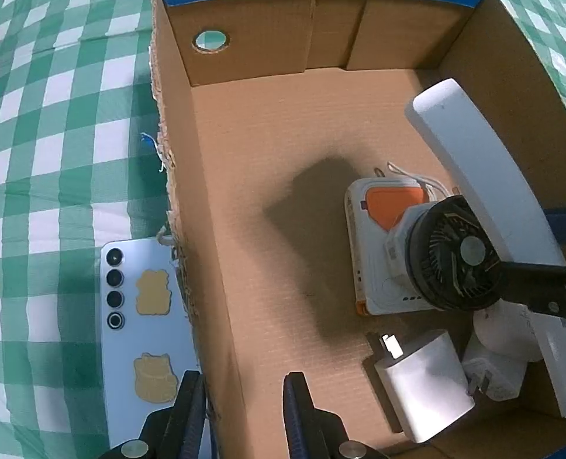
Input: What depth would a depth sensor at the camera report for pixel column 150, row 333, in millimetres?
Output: Somewhere near 218 millimetres.
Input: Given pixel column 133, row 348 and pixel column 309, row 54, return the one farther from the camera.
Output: Pixel column 309, row 54 sits farther back.
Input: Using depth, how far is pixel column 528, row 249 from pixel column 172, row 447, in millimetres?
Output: They're about 156 millimetres apart.
